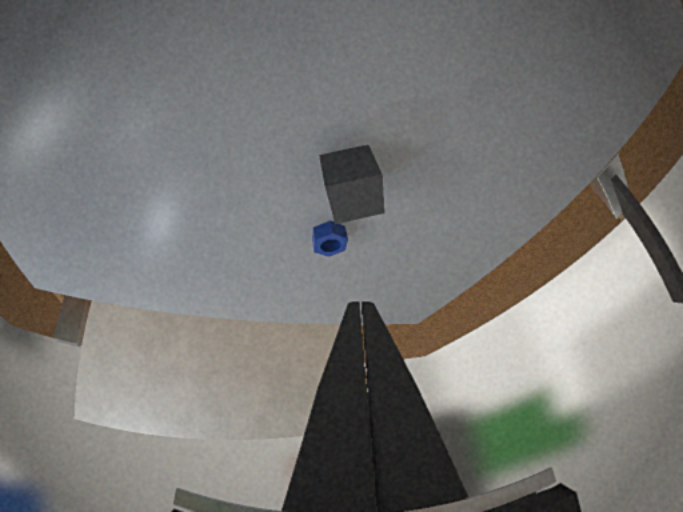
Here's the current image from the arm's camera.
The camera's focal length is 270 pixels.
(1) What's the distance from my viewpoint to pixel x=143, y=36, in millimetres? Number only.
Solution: 88
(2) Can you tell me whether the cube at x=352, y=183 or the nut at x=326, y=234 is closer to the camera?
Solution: cube
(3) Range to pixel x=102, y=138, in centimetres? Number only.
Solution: 13.0
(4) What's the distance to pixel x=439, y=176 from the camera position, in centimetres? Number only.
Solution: 22.8
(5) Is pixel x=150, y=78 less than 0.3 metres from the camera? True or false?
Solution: true
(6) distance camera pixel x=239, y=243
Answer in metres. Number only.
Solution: 0.259
